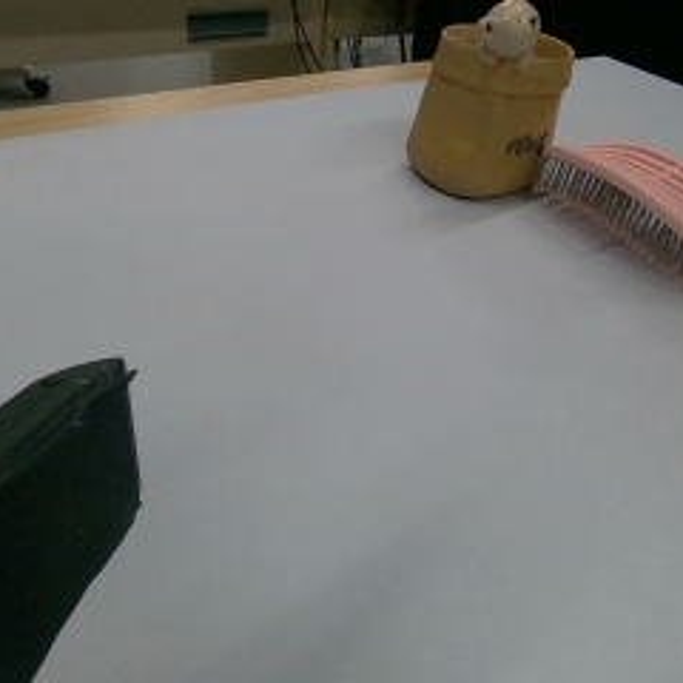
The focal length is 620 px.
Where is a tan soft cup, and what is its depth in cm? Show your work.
Pixel: (482, 132)
Edges: (425, 92), (553, 131)
Span in pixels = √((553 - 425)² + (131 - 92)²) = 134 px
Physical span ≈ 7.5 cm
Distance from the camera = focal length × physical span / span in pixels = 620 × 7.5 / 134 = 34.7 cm
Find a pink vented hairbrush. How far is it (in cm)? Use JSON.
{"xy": [667, 206], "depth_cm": 30.2}
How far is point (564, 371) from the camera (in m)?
0.247
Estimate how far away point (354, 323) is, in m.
0.254
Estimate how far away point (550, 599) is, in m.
0.170
